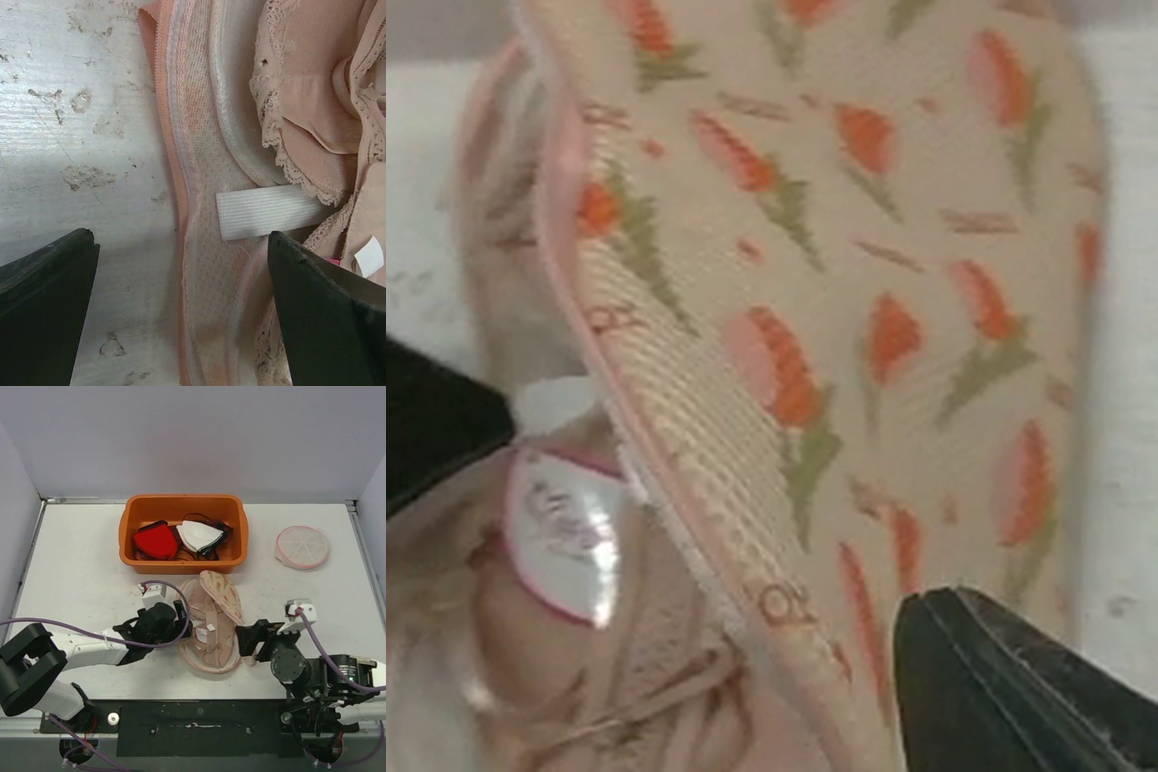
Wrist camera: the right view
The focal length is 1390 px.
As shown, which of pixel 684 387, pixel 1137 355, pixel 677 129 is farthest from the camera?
pixel 1137 355

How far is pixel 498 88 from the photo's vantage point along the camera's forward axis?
40.8 cm

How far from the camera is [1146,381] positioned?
369 mm

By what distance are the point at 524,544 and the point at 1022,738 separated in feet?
0.87

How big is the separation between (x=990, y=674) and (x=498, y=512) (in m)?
0.26

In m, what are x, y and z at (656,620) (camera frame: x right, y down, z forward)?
(-0.030, 0.059, 0.345)

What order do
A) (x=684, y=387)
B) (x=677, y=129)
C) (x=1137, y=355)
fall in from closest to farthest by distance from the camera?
(x=684, y=387) < (x=677, y=129) < (x=1137, y=355)

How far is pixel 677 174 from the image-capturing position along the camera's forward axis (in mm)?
272

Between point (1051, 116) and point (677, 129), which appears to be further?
point (1051, 116)

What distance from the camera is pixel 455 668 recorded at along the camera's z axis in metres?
0.35

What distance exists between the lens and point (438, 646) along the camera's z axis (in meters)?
0.35

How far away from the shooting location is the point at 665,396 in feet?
0.74

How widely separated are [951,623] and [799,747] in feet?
0.70

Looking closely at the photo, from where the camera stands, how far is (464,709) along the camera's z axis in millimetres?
345

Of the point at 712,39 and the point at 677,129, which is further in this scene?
the point at 712,39

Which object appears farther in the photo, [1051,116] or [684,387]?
[1051,116]

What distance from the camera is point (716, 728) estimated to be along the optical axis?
339 mm

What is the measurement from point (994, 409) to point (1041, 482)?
0.03 m

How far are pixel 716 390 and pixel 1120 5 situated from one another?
0.24m

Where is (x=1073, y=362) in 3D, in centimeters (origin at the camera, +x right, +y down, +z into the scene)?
(7.5, -0.6, 35.9)

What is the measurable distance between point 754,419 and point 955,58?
163 mm

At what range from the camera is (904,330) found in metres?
0.30

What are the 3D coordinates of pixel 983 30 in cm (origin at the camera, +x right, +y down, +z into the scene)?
(5.6, -9.5, 38.3)
